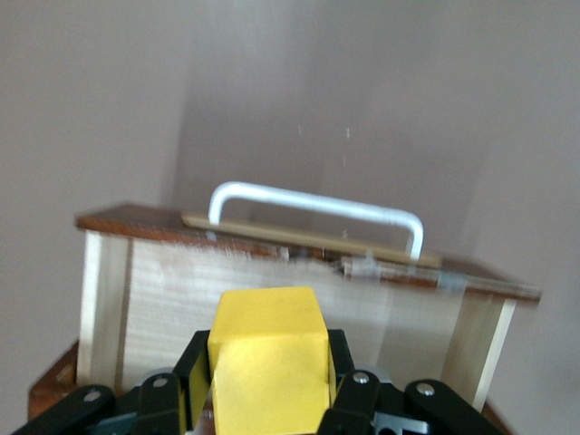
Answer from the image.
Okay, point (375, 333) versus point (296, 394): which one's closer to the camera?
That's point (296, 394).
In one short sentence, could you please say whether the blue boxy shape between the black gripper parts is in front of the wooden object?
The boxy shape is in front of the wooden object, but it is yellow, not blue.
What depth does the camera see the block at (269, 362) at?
About 150 mm.
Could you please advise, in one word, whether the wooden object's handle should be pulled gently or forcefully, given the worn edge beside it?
Gently
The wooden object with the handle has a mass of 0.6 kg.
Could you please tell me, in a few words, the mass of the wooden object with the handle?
0.6 kg
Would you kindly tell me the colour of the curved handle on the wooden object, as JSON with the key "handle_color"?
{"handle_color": "white"}
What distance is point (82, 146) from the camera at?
Somewhere near 390 mm.
